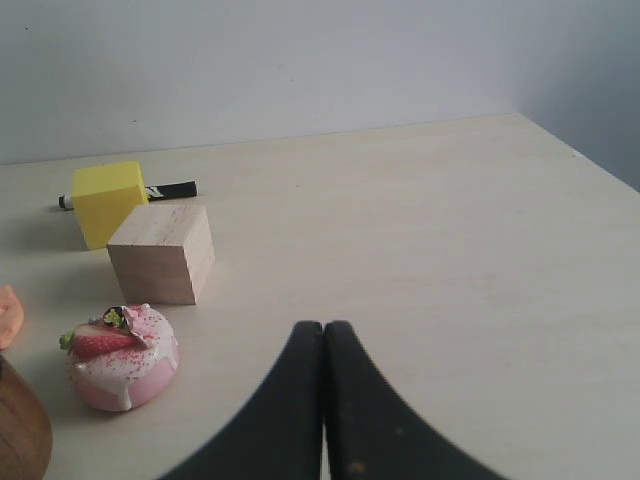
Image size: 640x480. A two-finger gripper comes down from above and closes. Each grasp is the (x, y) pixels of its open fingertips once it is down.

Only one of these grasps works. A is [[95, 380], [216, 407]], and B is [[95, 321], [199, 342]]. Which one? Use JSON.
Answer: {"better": "B", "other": "finger_hits_object"}

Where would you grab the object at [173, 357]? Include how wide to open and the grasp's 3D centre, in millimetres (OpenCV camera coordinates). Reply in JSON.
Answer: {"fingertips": [[78, 411], [159, 308]], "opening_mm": 89, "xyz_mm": [-127, 88, 324]}

